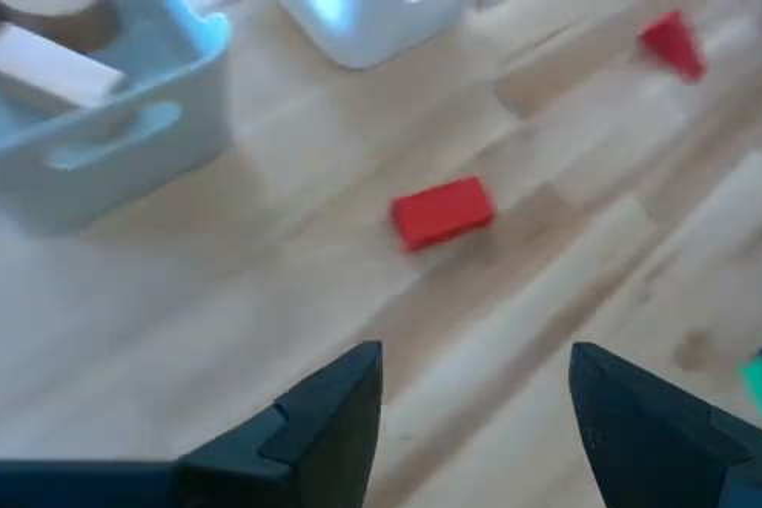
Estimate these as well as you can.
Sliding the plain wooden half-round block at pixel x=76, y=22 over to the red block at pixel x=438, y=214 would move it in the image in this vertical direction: down.
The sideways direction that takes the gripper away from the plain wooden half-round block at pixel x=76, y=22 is right.
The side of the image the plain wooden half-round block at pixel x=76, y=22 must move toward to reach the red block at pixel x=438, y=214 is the right.
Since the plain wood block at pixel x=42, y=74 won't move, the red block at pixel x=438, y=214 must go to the left in the image to meet it.
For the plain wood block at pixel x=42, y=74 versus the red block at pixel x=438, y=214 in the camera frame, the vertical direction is up.
